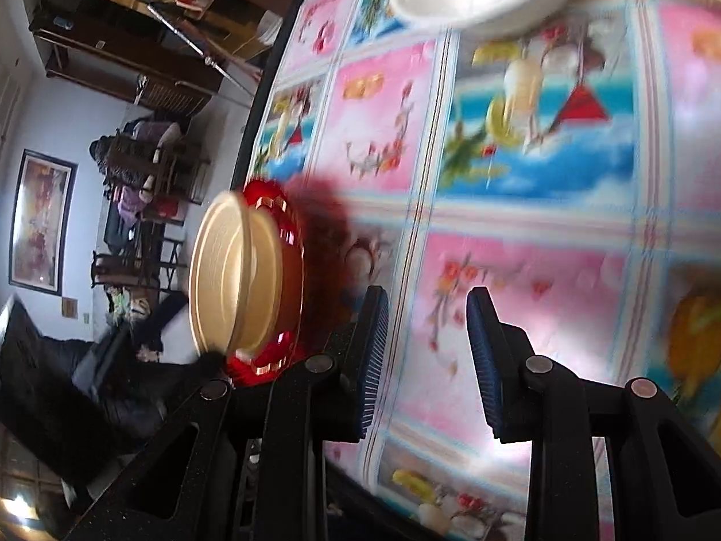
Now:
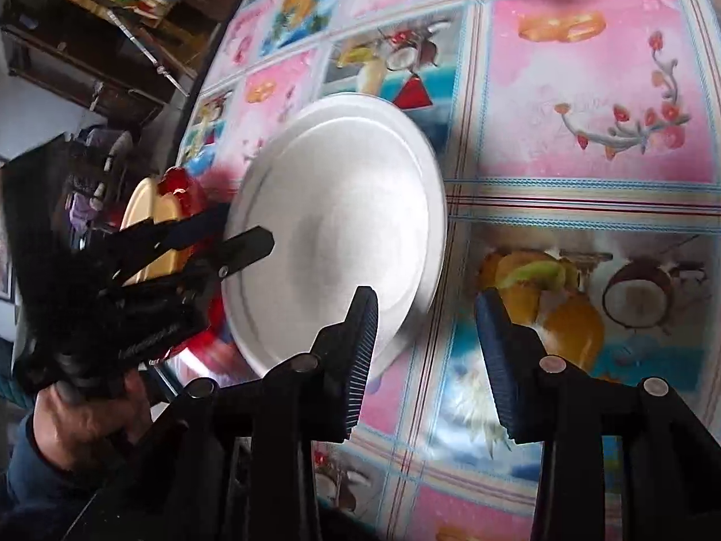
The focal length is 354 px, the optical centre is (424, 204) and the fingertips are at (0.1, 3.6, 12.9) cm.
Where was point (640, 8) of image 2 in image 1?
out of view
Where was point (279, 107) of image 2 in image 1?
[393, 105]
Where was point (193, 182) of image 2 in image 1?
[284, 192]
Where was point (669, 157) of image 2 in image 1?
out of view
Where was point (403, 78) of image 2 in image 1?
[568, 85]
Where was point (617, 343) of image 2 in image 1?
out of view
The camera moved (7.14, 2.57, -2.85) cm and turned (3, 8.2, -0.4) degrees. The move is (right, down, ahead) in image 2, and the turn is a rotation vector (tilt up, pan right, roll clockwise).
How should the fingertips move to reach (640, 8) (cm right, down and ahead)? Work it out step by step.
Same point in image 1: out of view, so can't triangulate
Depth ≈ 15.6 cm
Right of the camera ≈ 12.8 cm
Down from the camera ≈ -11.5 cm
Offset = (right, down, depth) - fingertips = (12.8, -11.5, 15.6) - (0.1, 3.6, 12.9) = (12.7, -15.1, 2.7) cm
Between the fingers? no
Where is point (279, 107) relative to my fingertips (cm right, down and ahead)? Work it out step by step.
Same point in image 1: (393, 105)
Lens distortion: too large to triangulate
Depth ≈ 29.9 cm
Right of the camera ≈ -13.4 cm
Down from the camera ≈ -9.0 cm
Offset = (right, down, depth) - fingertips = (-13.4, -9.0, 29.9) - (0.1, 3.6, 12.9) = (-13.5, -12.6, 17.0) cm
Between the fingers? no
